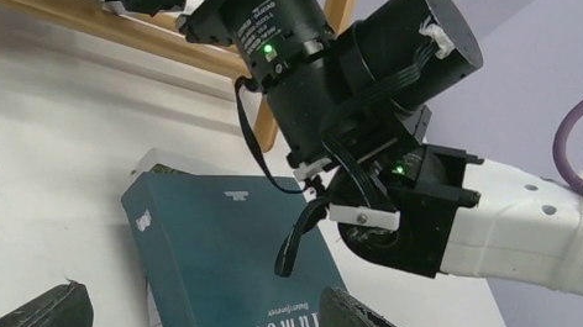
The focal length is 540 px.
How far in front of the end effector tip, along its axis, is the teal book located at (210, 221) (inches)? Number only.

7.3

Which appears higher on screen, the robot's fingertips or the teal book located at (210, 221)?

the teal book located at (210, 221)

